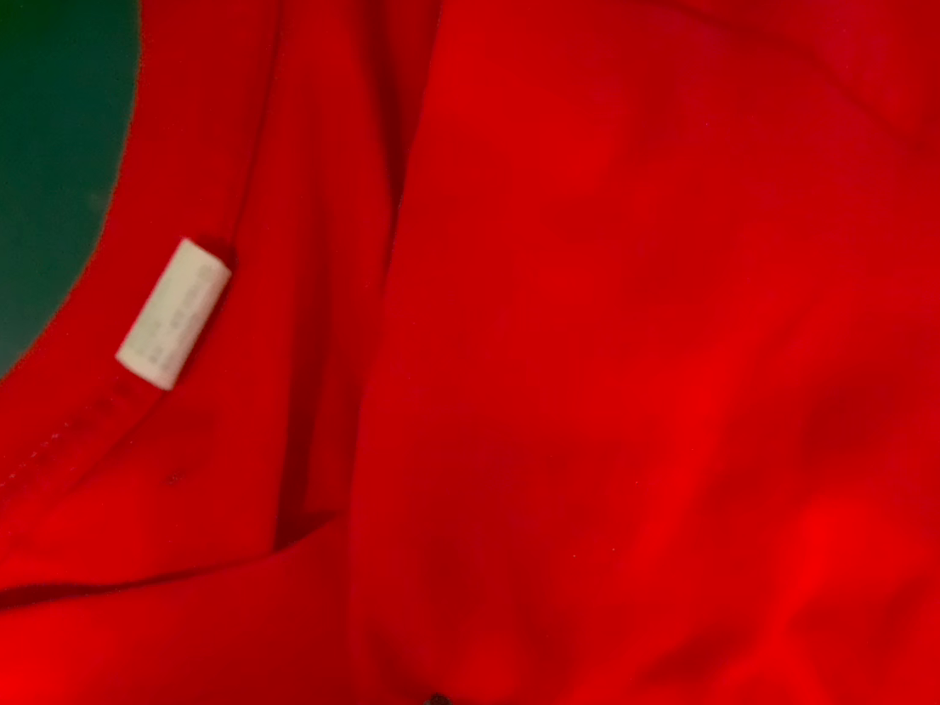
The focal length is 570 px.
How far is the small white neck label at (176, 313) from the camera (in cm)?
10.0
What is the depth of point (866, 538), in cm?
10.5
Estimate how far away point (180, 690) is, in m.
0.108
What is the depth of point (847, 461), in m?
0.105
